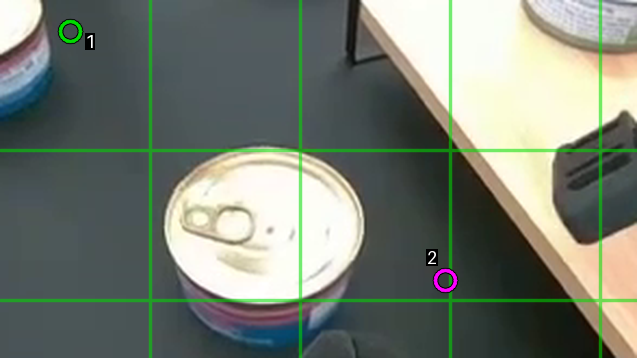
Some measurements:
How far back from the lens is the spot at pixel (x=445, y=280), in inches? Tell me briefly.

Approximately 13.4 inches.

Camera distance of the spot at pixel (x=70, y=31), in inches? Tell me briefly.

About 17.9 inches.

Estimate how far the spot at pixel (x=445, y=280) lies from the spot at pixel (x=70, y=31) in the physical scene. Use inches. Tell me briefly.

About 11.4 inches.

